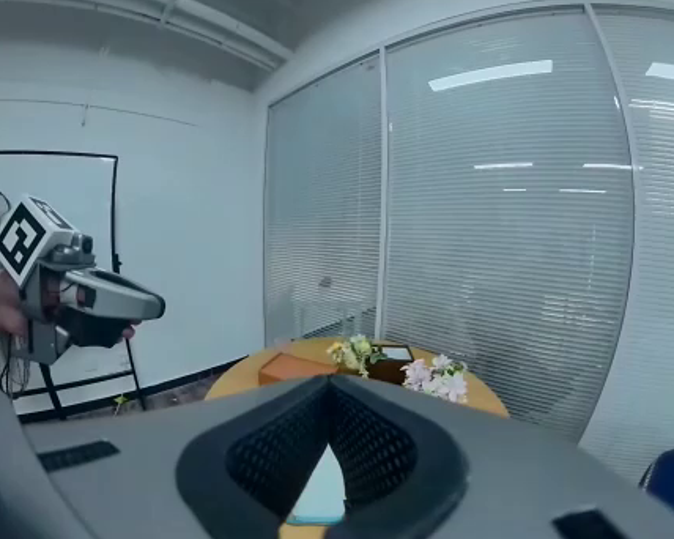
what's the gap in depth from point x=148, y=235 to point x=222, y=139
Report lengths in m. Just the number.

0.35

Compute the norm of the vector from point x=359, y=122 to point x=356, y=245. Report lengths in m. Just the number.

0.74

Depth-wise, how much farther is point x=290, y=155 than point x=359, y=122? Report lengths in m. Just the number.

0.42

